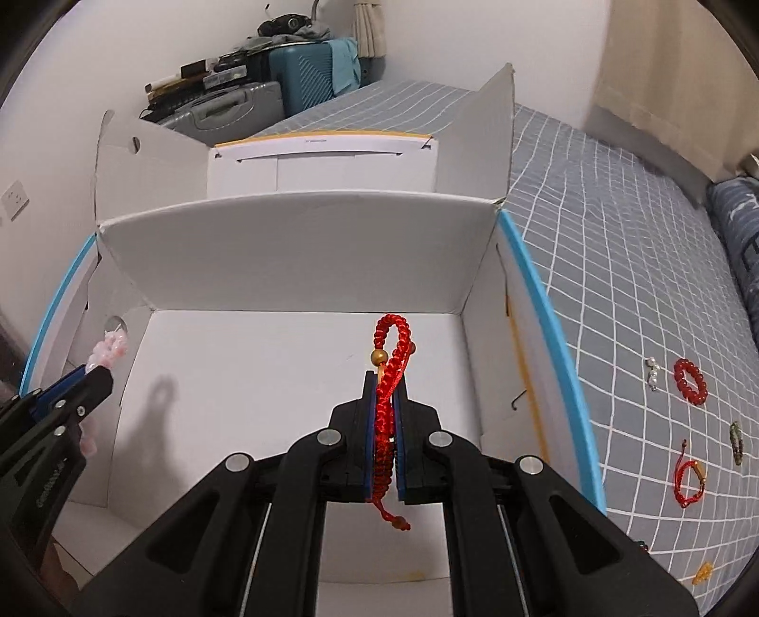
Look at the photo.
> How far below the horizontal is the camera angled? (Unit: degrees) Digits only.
51
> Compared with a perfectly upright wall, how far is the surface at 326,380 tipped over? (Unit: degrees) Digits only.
88
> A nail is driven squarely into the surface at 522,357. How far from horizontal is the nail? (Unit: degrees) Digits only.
3
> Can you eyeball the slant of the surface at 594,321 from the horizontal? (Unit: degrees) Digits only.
0
